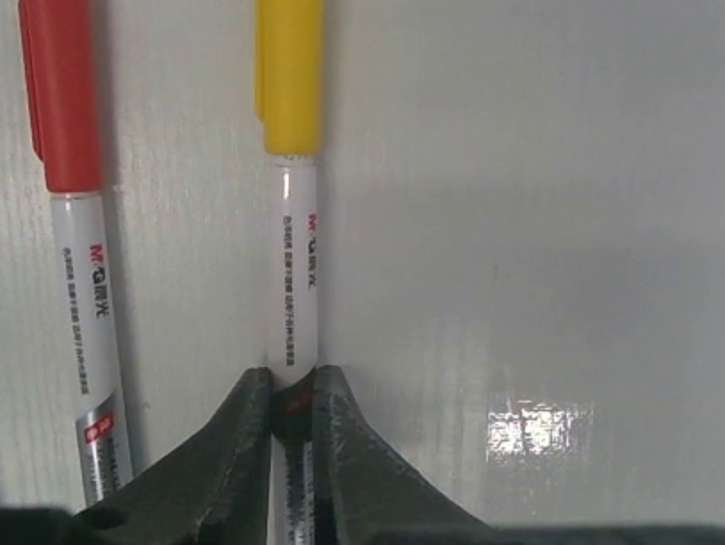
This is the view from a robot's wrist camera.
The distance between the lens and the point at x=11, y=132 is 137 millimeters.
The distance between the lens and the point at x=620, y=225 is 151 millimeters.
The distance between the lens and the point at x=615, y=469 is 162 millimeters.
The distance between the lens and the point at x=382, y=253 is 148 millimeters.
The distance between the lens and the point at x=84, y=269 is 136 millimeters.
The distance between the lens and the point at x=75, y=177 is 132 millimeters.
